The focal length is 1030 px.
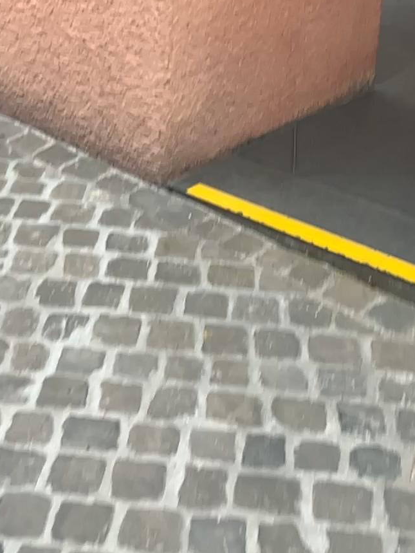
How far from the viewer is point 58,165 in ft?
8.98

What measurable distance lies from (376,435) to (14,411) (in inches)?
26.8

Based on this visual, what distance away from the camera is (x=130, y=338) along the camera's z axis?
216 cm

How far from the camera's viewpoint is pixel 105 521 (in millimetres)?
1780

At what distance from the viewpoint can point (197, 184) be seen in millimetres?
2651

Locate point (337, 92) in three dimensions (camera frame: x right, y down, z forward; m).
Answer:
(0.39, -0.55, 3.07)

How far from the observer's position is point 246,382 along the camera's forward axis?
2065mm

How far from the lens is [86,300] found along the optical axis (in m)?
2.27

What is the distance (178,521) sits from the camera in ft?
5.84

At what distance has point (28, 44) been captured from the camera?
2.73m

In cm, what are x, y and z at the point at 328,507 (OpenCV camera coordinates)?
(20, 39, 181)

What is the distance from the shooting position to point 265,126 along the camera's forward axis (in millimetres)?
2841

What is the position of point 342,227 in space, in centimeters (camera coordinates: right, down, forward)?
(32, -12, 244)
